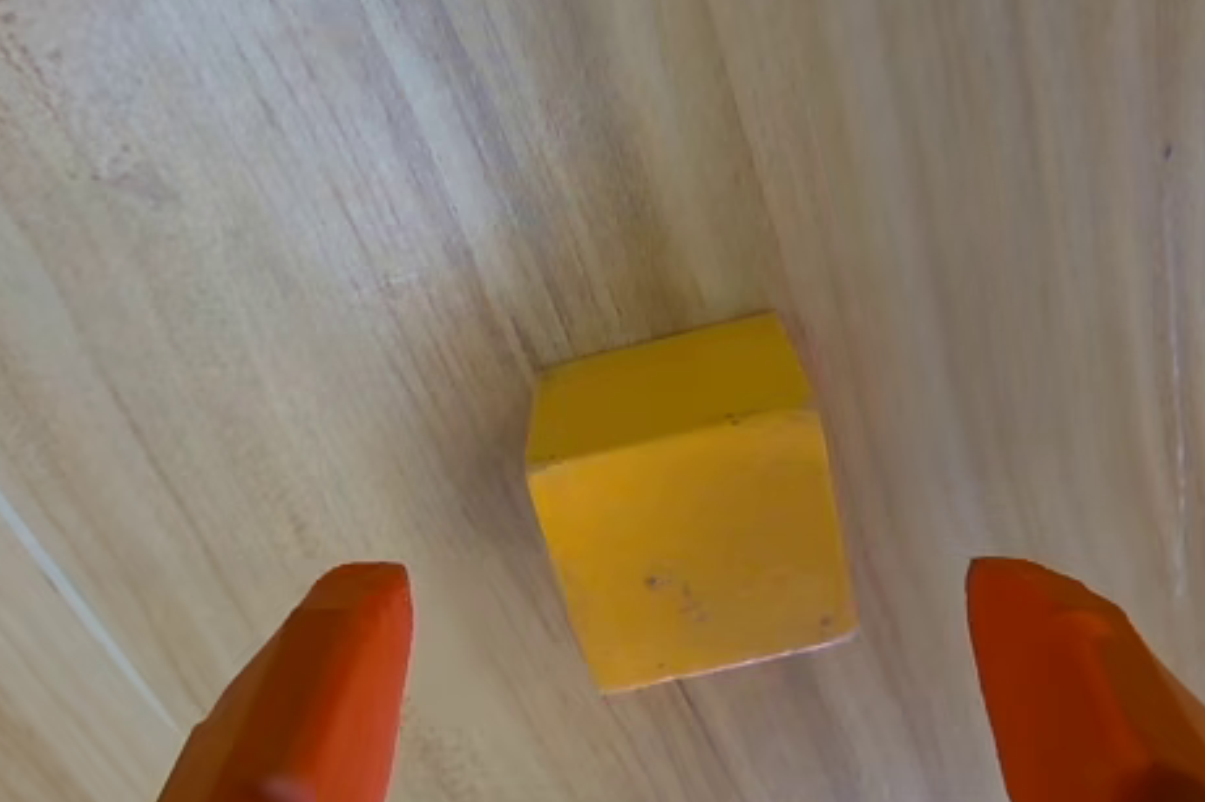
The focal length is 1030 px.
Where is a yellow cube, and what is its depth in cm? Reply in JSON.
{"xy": [683, 502], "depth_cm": 14.0}
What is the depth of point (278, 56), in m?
0.15
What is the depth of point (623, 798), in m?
0.22
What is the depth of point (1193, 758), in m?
0.10
